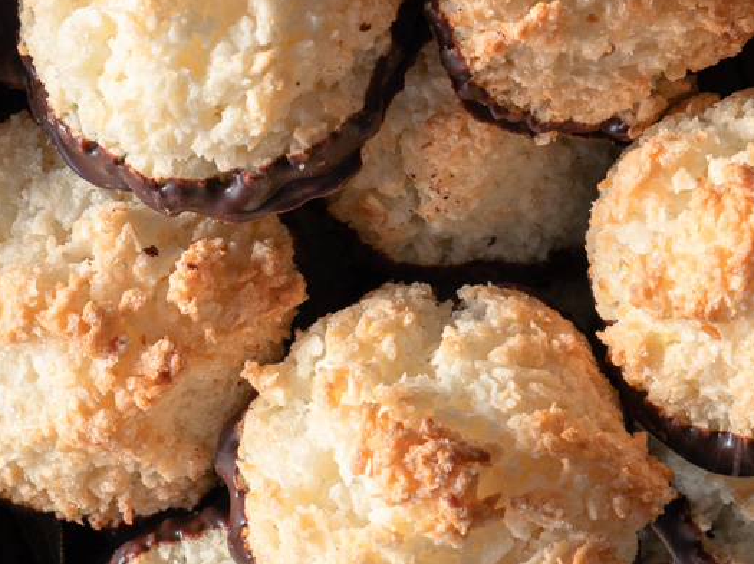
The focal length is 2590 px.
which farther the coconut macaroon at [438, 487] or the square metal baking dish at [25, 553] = square metal baking dish
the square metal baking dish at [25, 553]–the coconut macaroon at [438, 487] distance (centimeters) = 8
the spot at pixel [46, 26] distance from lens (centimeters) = 30
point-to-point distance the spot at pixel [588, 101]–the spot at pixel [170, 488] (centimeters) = 7
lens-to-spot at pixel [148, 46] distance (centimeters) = 30
